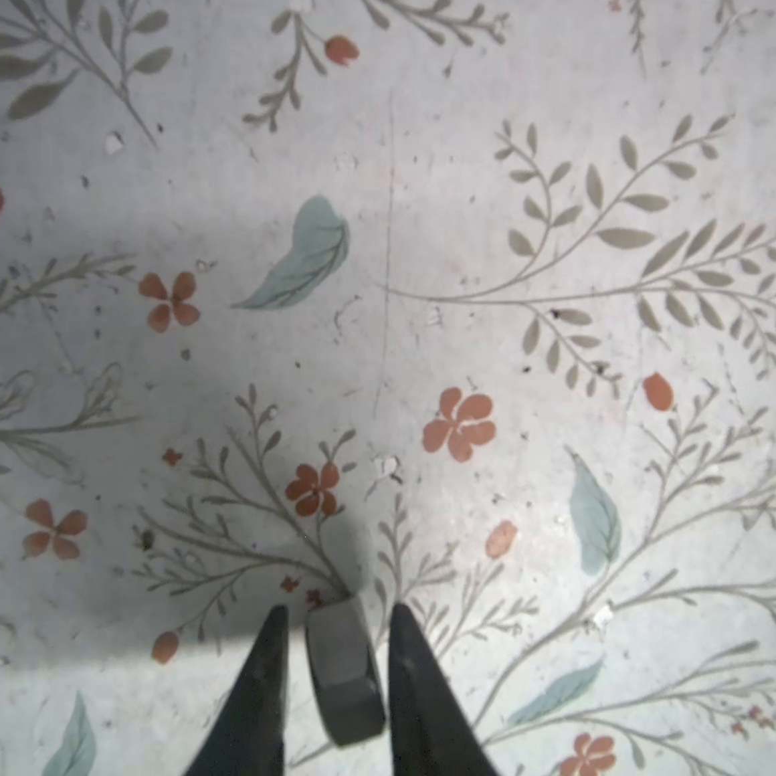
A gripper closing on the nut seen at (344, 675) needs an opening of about 0.5 inches.
